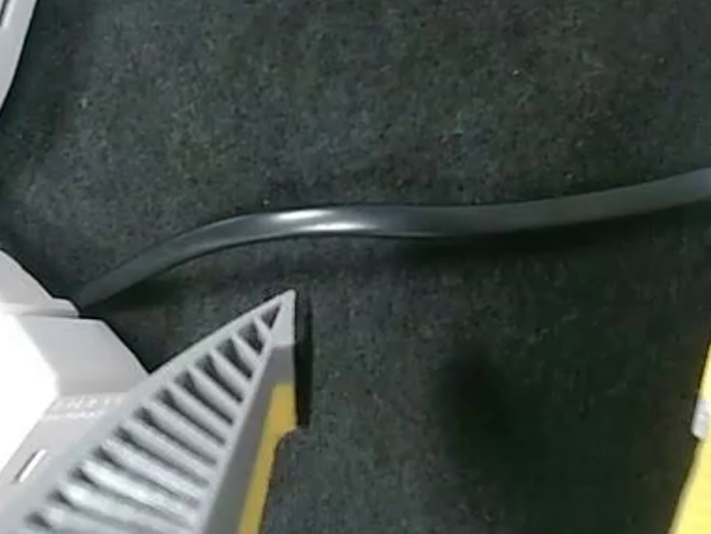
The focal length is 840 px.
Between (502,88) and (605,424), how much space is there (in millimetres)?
61

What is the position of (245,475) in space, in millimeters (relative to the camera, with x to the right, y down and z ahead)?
(-13, 24, 101)

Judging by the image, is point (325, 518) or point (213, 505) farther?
point (325, 518)

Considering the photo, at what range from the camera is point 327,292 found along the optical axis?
0.160 meters

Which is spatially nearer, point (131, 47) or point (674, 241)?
point (674, 241)

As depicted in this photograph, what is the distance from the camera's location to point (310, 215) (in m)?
0.155

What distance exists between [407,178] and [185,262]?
0.164 ft

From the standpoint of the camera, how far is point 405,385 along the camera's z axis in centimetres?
15.2

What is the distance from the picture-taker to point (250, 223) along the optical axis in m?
0.161

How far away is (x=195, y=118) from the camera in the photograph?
6.95 inches

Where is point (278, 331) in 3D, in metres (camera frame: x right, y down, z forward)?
(-0.011, 0.009, 0.119)

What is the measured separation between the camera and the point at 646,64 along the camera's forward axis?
0.141m

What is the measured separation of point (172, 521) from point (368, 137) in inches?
3.57

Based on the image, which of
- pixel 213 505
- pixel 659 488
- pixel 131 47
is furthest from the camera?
pixel 131 47

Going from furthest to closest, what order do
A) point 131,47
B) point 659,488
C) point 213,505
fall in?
point 131,47
point 659,488
point 213,505

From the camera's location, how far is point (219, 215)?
172 millimetres

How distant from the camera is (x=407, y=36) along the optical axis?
159 mm

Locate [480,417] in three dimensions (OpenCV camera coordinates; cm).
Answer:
(2.1, 2.6, 14.7)

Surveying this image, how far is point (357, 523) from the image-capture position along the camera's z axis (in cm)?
15.4

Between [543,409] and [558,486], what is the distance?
0.012m

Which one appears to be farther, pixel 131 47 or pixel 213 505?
pixel 131 47

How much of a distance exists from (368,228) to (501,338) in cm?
3.0
